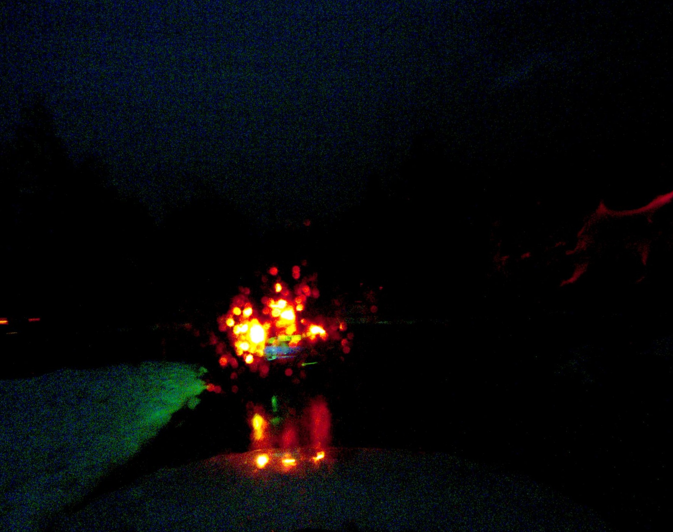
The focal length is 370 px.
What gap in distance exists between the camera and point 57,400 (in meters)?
5.00

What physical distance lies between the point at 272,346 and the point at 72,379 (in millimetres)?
3722

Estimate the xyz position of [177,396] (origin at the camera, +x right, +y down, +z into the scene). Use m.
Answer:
(-2.50, 2.01, 5.50)

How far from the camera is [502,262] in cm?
4164

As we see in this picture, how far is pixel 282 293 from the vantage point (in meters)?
7.99

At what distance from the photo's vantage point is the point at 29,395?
5364mm

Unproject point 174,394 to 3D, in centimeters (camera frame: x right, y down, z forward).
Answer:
(-256, 199, 552)

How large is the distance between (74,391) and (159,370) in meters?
2.08

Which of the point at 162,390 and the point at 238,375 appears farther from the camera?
the point at 238,375

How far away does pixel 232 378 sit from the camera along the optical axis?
7.39 m

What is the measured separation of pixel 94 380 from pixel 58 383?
1.80 feet

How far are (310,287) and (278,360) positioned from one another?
1.66m

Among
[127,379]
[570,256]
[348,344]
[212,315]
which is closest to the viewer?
[127,379]

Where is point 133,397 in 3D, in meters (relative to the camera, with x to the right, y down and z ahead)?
(-3.09, 1.96, 5.29)

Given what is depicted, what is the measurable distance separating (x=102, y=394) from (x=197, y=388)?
1429mm

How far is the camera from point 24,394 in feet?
17.4

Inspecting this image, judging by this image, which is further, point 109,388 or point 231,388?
point 231,388

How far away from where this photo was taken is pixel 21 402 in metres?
4.83

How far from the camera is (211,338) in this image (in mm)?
17283

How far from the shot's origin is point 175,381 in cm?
655

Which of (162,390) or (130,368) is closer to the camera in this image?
(162,390)

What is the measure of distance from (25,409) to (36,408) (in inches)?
5.8

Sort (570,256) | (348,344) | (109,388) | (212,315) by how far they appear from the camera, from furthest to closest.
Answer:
(212,315)
(570,256)
(348,344)
(109,388)
